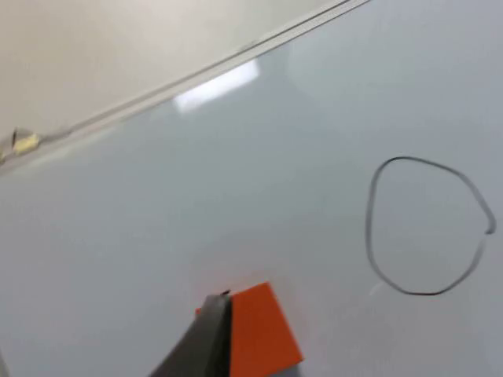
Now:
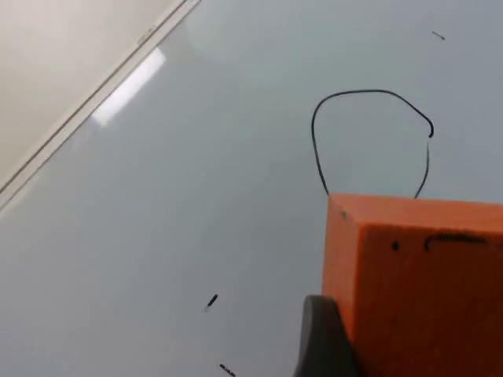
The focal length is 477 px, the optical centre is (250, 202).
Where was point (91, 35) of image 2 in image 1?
[202, 30]
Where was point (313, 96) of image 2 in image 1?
[384, 153]
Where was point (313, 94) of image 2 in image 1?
[384, 152]
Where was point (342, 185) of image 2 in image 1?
[380, 246]
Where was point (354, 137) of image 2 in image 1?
[409, 206]
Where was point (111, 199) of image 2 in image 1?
[161, 179]
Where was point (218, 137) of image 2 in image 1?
[279, 159]
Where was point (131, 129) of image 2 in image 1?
[204, 123]
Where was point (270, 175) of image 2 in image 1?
[315, 211]
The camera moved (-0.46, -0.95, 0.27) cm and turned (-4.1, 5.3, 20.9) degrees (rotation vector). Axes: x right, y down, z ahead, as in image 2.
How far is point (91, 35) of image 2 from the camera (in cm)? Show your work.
Same point in image 1: (202, 30)
Lens distortion: small
Corrected for the turn = (202, 30) rotated by (4.1, -5.3, -20.9) degrees = (88, 26)
Shift in y = 26 - 35 = -9 px, too small to triangulate
Depth by eye: about 40.5 cm
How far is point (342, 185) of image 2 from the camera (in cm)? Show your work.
Same point in image 1: (380, 246)
Lens distortion: small
Corrected for the turn = (380, 246) rotated by (4.1, -5.3, -20.9) degrees = (335, 172)
Shift in y = 172 - 185 = -13 px
Pixels from centre = 172 - 202 = -30 px
Depth = (focal length * move down - pixels from centre * move ahead) / shift = (477 * (-0.95) - (-30) * 0.27) / (-13) = (-453.15 - (-8.1)) / (-13) = -445.05 / (-13) = 34.2 cm
